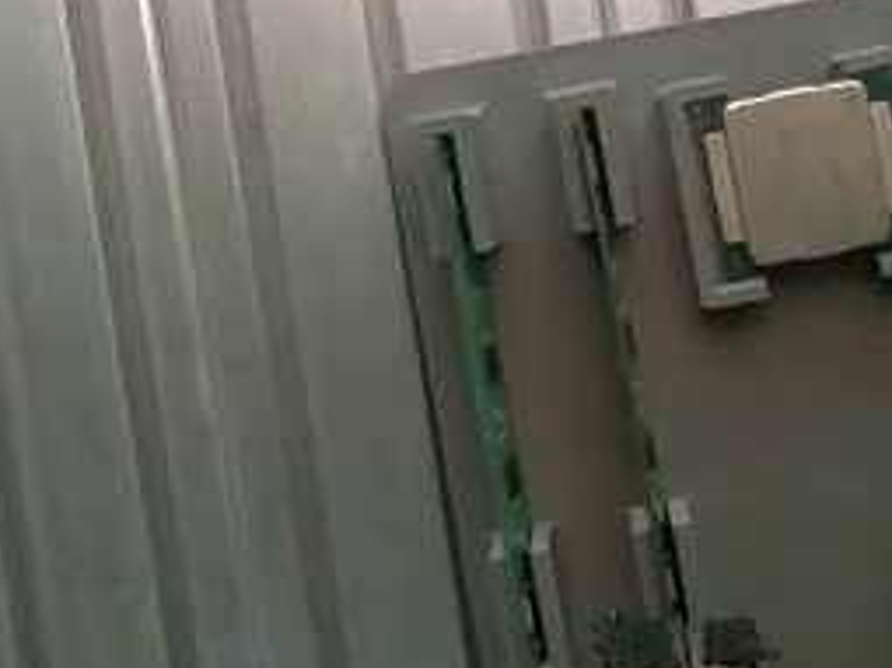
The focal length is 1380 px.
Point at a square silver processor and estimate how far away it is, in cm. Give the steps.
Location: (806, 166)
Opposite edges: (791, 93), (821, 258)
Size in pixels = √((821 − 791)² + (258 − 93)²) = 168 px
Actual size ≈ 4.3 cm
Distance = focal length × actual size / size in pixels = 1380 × 4.3 / 168 = 35.3 cm
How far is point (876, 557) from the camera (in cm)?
36.6
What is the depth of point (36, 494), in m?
0.365
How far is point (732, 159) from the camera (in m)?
0.355
